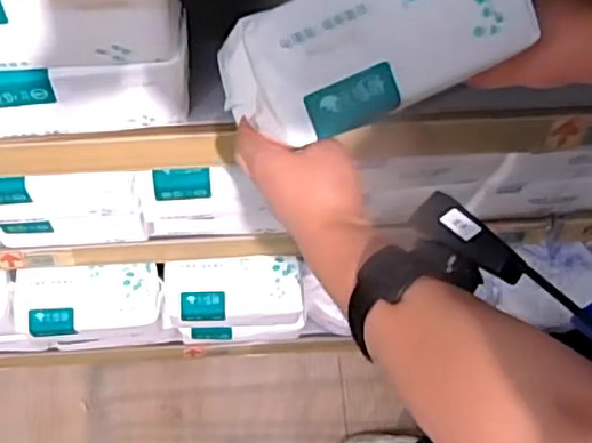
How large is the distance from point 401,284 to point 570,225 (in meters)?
0.725

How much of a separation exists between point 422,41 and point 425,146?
0.241 m

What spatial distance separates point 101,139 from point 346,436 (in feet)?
2.626

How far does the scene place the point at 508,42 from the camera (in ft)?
1.723

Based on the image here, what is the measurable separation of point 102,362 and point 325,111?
2.742ft

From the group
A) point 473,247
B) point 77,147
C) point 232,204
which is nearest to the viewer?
point 473,247

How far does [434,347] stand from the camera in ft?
1.212

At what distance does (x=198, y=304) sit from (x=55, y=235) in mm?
222

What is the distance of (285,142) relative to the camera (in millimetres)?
503

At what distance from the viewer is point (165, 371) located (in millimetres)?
1395

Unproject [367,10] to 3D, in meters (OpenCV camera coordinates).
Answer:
(0.047, -0.143, 0.506)

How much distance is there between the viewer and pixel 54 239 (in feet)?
3.004

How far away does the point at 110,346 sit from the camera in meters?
1.136

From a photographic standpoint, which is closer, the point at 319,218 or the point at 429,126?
the point at 319,218

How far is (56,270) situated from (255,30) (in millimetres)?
620

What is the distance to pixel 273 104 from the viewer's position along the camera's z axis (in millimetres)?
494

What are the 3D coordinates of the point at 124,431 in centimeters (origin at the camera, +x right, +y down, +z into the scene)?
(-31.9, 38.9, 123.8)

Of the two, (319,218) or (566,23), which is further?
(566,23)

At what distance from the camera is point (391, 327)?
0.396 metres

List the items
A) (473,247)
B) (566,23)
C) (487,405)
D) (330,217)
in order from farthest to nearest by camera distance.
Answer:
1. (566,23)
2. (330,217)
3. (473,247)
4. (487,405)

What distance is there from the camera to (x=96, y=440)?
1228mm

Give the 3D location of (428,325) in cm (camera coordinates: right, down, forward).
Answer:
(7.0, 5.7, 37.9)

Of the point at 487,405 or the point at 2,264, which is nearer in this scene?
the point at 487,405
